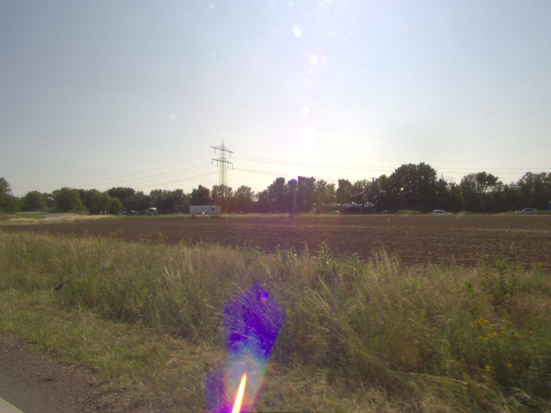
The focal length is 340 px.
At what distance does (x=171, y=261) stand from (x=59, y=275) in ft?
10.2

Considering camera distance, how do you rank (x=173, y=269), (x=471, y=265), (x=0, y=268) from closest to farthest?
(x=173, y=269) < (x=471, y=265) < (x=0, y=268)

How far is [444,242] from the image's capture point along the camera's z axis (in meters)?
12.5

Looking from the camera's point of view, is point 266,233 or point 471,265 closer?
point 471,265

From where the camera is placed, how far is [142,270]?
6.87 metres

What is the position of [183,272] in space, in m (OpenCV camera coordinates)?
(-1.84, 1.28, 6.77)

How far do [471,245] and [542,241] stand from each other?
3307mm

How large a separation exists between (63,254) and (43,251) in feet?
3.50

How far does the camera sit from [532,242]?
39.7ft

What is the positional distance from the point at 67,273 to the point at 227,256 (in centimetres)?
439

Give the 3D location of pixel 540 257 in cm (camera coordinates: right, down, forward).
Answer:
(697, 129, 885)

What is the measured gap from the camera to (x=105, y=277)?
6.72m

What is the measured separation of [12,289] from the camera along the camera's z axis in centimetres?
743

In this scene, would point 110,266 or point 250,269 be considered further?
point 110,266

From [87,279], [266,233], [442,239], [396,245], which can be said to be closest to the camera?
[87,279]

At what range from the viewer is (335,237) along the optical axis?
48.8 feet

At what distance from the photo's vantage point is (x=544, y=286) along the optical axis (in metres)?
4.80

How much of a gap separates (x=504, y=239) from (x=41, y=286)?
15793 mm

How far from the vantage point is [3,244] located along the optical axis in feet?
38.5

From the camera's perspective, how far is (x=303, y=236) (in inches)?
623

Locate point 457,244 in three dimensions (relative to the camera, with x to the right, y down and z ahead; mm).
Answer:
(6564, 1307, 12140)

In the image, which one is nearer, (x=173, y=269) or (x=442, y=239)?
(x=173, y=269)

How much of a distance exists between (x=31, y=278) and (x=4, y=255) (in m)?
2.27
